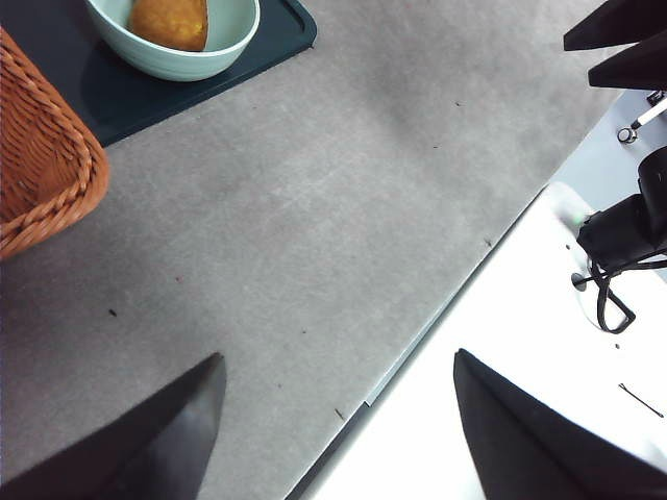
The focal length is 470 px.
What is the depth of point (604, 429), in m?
0.415
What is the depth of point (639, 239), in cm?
44.0
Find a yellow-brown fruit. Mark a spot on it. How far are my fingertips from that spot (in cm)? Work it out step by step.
Where the fingertips would meet: at (345, 364), depth ≈ 12.3 cm
Yellow-brown fruit: at (169, 21), depth ≈ 33.2 cm
Ahead = object depth − fingertip depth = 33.2 − 12.3 = 20.9 cm
Right of the fingertips ≈ -12.1 cm
Down from the fingertips ≈ -19.0 cm
Distance = √(ahead² + right² + down²) = √(20.9² + (-12.1)² + (-19.0)²) = 30.7 cm
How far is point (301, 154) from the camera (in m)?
0.393
